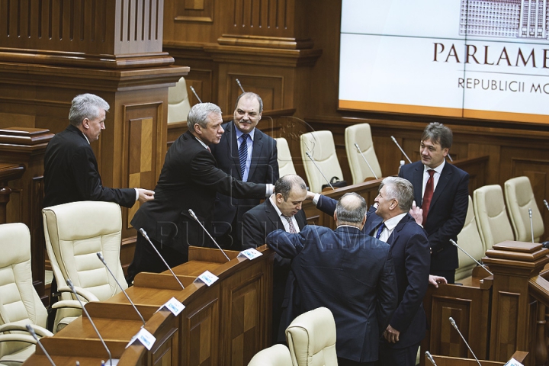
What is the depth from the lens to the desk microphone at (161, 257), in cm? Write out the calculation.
Edge pixels: (140, 228), (183, 289)
Actual size parallel to the image plane ~ 30.6 cm
Size in pixels = sqrt((183 - 140)**2 + (289 - 228)**2) = 75 px
Focal length ~ 1660 px
Distance = focal length * actual size / size in pixels = 1660 * 30.6 / 75 = 677.3 cm
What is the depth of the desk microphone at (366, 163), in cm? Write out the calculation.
Edge pixels: (354, 143), (376, 179)
Actual size parallel to the image plane ~ 35.8 cm
Size in pixels = sqrt((376 - 354)**2 + (179 - 143)**2) = 42 px
Distance = focal length * actual size / size in pixels = 1660 * 35.8 / 42 = 1415.0 cm
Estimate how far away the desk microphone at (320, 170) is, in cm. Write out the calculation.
Edge pixels: (306, 151), (333, 189)
Actual size parallel to the image plane ~ 36.5 cm
Size in pixels = sqrt((333 - 306)**2 + (189 - 151)**2) = 47 px
Distance = focal length * actual size / size in pixels = 1660 * 36.5 / 47 = 1289.1 cm
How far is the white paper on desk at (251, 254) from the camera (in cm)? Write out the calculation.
Edge pixels: (237, 258), (258, 250)
Actual size parallel to the image plane ~ 9.8 cm
Size in pixels = sqrt((258 - 237)**2 + (258 - 250)**2) = 22 px
Distance = focal length * actual size / size in pixels = 1660 * 9.8 / 22 = 739.5 cm
